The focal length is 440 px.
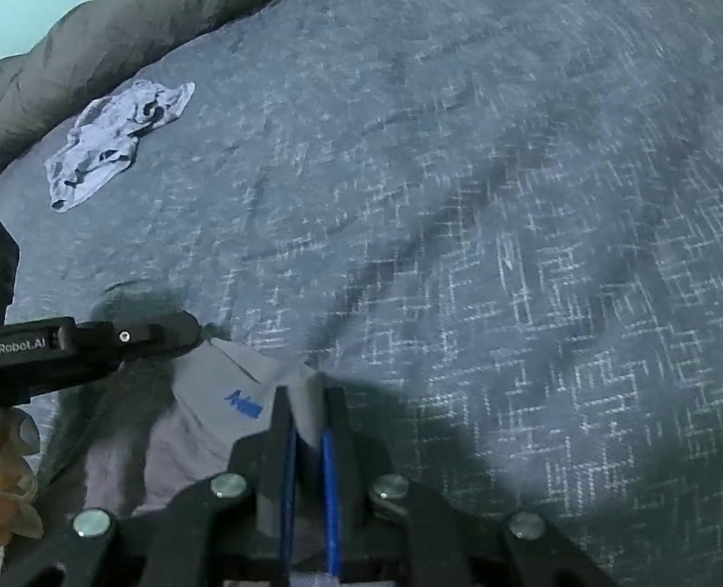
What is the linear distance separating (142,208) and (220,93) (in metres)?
0.163

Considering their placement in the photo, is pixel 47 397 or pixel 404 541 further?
pixel 47 397

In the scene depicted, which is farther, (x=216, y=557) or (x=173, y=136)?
(x=173, y=136)

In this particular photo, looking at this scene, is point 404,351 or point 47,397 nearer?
point 404,351

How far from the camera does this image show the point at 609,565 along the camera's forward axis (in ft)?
0.346

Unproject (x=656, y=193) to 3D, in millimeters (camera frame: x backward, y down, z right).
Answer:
(-166, -45, 138)

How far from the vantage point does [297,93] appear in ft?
1.144

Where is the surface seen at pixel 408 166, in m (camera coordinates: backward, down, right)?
(-0.247, -0.073, 0.028)

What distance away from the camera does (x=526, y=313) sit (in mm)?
172

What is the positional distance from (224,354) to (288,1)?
0.519 m

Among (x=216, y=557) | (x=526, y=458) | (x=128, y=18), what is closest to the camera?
(x=216, y=557)

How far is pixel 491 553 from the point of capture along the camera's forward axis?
2.65 inches

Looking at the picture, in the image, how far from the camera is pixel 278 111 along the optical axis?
343 millimetres

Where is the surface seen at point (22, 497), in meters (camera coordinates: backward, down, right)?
(-0.157, 0.107, -0.169)

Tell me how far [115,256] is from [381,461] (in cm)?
32.3

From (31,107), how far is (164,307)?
2.433 ft

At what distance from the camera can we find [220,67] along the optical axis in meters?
0.465

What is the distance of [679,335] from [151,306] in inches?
11.63

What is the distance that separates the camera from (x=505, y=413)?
0.155m

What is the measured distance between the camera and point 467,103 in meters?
0.255

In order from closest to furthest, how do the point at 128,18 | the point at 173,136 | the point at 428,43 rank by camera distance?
1. the point at 428,43
2. the point at 173,136
3. the point at 128,18

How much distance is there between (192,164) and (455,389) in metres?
0.305

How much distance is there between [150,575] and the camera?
0.053 metres
